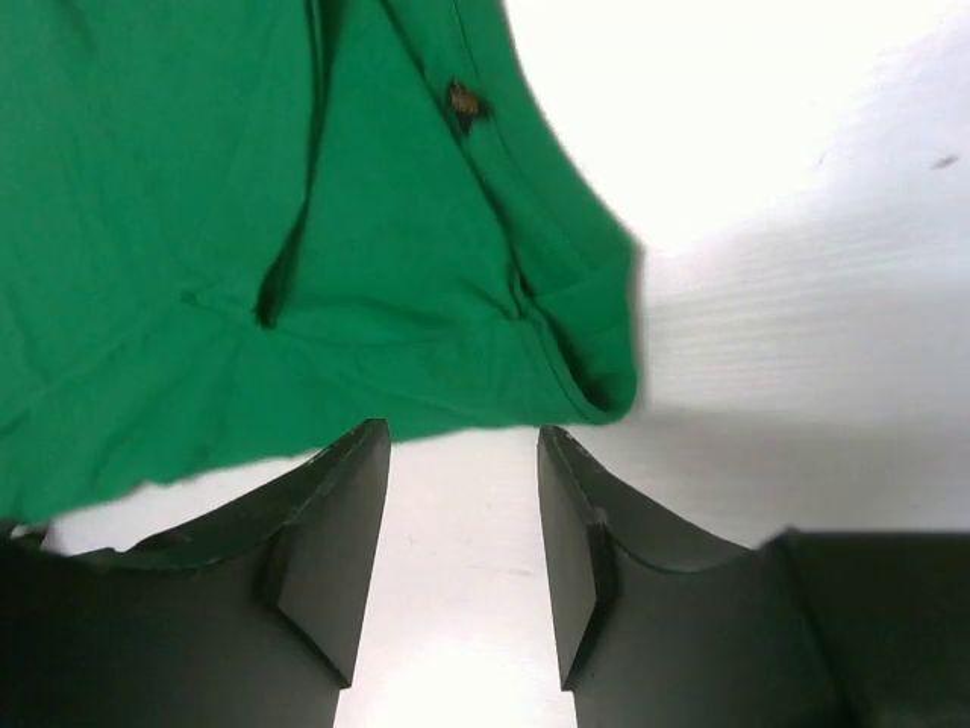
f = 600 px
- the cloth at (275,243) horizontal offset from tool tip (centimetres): left 9.3
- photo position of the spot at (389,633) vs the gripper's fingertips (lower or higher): lower
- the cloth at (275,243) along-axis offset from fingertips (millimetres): 140
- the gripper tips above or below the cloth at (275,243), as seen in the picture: below
